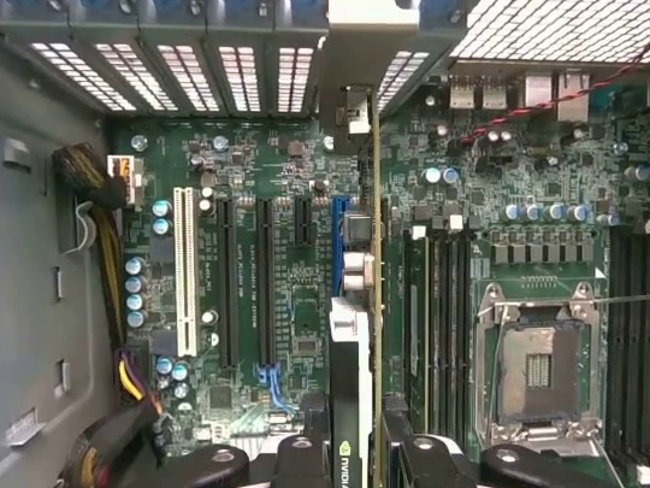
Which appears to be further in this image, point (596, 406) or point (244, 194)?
point (596, 406)

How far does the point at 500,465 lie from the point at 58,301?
6.91 inches

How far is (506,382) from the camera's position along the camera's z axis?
26.8 cm

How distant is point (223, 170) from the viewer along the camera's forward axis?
25.3 cm

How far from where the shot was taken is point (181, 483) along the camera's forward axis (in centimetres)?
8.7

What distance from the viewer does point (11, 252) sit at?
15.9 centimetres

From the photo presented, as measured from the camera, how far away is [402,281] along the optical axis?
262 mm

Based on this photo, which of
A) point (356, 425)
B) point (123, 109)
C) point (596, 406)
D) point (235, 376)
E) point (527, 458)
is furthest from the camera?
point (596, 406)

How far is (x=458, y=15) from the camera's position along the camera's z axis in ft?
0.499

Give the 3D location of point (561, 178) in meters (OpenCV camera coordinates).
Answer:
(0.136, -0.037, 0.272)

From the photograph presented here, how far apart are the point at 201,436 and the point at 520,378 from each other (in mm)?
183

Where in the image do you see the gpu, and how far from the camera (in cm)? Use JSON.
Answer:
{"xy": [353, 352], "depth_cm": 12.8}

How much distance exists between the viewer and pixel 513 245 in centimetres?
26.5

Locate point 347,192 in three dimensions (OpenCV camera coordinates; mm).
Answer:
(12, -28, 260)

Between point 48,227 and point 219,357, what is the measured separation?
108mm

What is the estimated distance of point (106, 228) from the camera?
0.739 feet

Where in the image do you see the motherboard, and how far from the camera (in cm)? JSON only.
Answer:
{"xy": [255, 186], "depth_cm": 25.5}

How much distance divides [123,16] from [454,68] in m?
0.156
